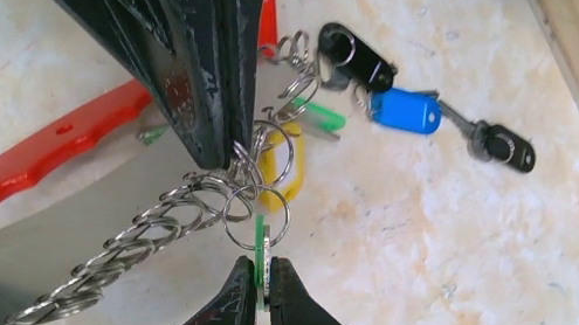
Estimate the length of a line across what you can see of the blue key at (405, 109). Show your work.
True size: about 2.2 cm
Edges: (402, 129), (409, 91)
Size in the image = sqrt((409 - 402)^2 + (129 - 91)^2) = 39 px
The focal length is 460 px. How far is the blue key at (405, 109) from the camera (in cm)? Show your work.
Depth = focal length * true size / size in the image = 460 * 2.2 / 39 = 25.9 cm
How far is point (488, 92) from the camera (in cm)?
28.9
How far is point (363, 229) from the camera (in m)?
0.25
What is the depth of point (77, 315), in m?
0.19
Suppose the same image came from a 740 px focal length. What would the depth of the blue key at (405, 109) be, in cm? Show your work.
Depth = focal length * true size / size in the image = 740 * 2.2 / 39 = 41.7 cm
